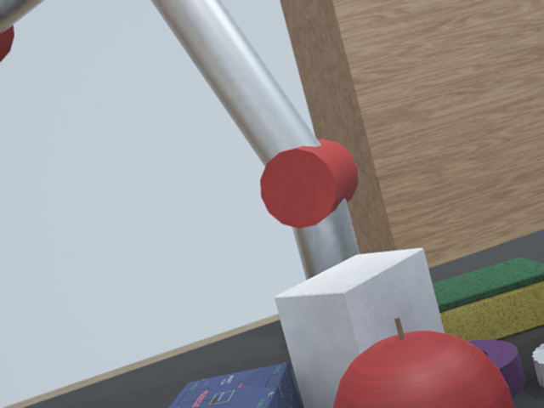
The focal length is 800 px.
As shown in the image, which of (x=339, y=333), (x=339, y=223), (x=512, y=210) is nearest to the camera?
(x=339, y=333)

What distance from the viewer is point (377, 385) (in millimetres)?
336

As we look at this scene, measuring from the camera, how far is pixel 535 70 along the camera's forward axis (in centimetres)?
158.6

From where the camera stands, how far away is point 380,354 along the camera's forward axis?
1.149 ft

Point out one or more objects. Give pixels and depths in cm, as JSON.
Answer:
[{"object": "box", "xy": [353, 315], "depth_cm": 47.1}, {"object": "sponge", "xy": [493, 301], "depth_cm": 54.7}]

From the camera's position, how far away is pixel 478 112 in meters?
1.55

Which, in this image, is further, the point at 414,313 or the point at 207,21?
the point at 207,21

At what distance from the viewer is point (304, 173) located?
58.9cm

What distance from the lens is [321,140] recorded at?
64.0 cm

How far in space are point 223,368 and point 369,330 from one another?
215 millimetres

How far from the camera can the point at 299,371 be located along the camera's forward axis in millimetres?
507

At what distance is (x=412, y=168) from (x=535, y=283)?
3.175 feet

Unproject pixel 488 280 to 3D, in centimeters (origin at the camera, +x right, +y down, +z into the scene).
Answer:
(15.4, 5.4, 57.0)

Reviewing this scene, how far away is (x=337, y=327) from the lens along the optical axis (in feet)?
1.56

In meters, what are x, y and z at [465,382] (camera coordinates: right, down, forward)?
(0.080, 0.074, 0.330)

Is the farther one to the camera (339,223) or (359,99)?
(359,99)

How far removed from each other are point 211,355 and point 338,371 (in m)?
0.25

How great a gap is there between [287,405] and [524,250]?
390mm
